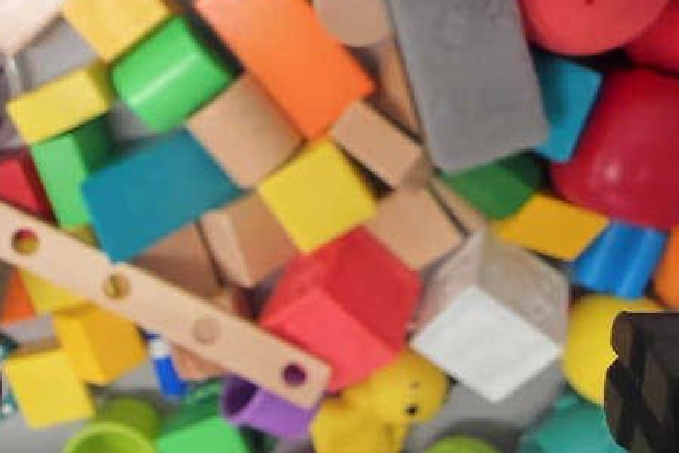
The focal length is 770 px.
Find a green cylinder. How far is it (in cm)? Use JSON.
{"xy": [170, 70], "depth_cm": 37.1}
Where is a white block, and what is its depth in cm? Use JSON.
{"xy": [492, 314], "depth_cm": 37.9}
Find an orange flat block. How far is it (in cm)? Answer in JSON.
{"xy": [286, 54], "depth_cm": 38.5}
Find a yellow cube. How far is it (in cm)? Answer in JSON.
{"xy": [318, 195], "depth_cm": 38.4}
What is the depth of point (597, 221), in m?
0.388
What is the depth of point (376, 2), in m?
0.356
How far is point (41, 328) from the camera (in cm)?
44.8
